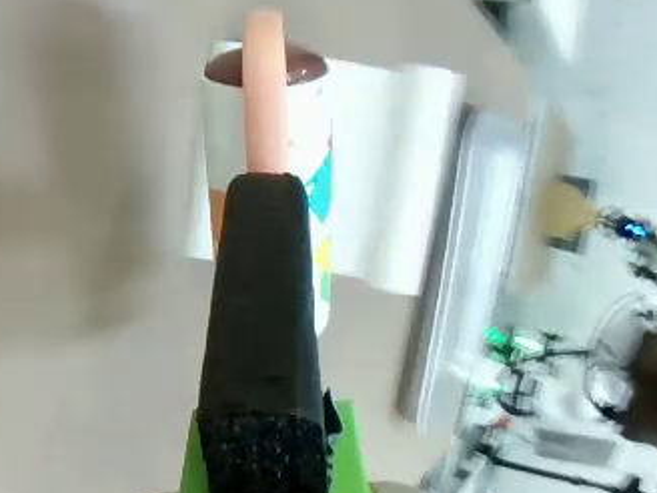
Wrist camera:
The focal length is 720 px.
Prompt: Work out which of the point at (x=441, y=377) and the point at (x=299, y=329) is closer to the camera.
Response: point at (x=299, y=329)

Prompt: Camera distance of the point at (x=443, y=397)? Report lengths in centimetres.
Response: 90

Prompt: Quick check: how far is the point at (x=441, y=377) from the point at (x=509, y=191)? Report lengths in centimetres.
Response: 29

Prompt: Is the camera closer to the point at (x=343, y=137) than to the point at (x=419, y=25)? Answer yes or no.
Response: Yes.

Prompt: what depth is the point at (x=509, y=191) at
Report lengths in centimetres.
Response: 101

Prompt: Distance of the point at (x=649, y=325) from the lens? Report lengths in centimetres.
Response: 90

